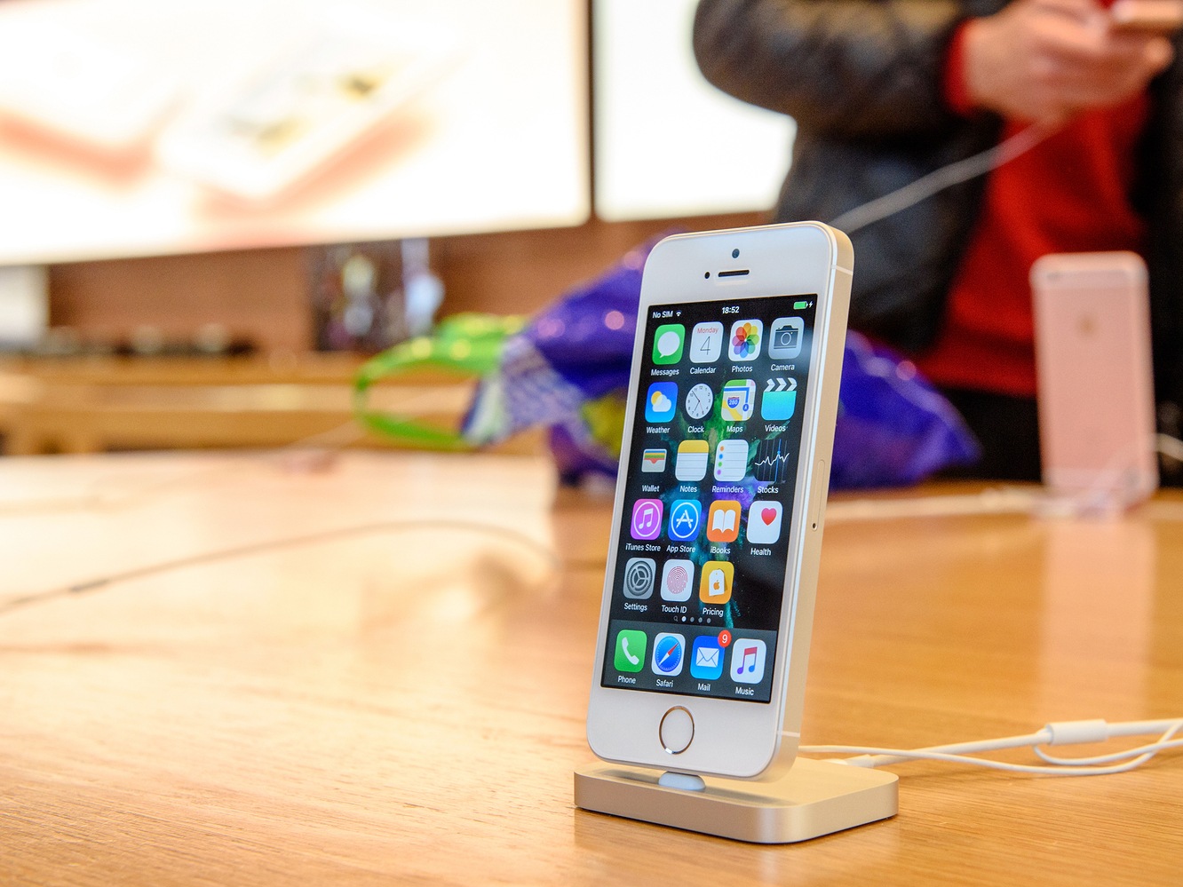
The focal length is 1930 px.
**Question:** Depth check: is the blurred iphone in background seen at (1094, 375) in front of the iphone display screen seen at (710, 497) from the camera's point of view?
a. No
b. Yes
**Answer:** a

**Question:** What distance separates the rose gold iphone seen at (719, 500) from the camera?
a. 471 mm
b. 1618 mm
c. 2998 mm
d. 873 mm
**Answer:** a

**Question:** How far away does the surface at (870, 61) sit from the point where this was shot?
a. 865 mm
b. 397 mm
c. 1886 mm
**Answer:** a

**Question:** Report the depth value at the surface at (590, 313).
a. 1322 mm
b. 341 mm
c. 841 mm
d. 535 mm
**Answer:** c

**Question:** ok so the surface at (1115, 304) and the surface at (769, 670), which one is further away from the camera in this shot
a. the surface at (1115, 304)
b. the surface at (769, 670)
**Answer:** a

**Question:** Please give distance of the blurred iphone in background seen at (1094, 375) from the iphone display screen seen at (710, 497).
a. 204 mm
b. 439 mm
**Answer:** b

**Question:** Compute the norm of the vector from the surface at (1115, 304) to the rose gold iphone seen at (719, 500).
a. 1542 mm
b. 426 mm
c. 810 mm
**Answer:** b

